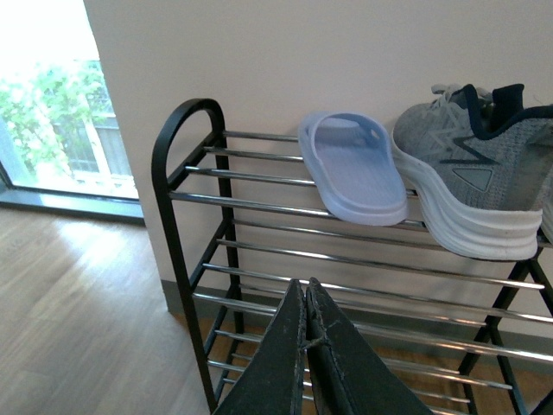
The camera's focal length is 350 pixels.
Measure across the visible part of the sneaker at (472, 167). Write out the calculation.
Actual size ≈ 14.6 cm
Edges: (472, 86), (472, 257)
Size in pixels = 257 - 86 = 171 px
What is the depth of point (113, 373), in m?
0.757
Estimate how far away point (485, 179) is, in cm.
25.1
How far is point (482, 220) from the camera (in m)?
0.256
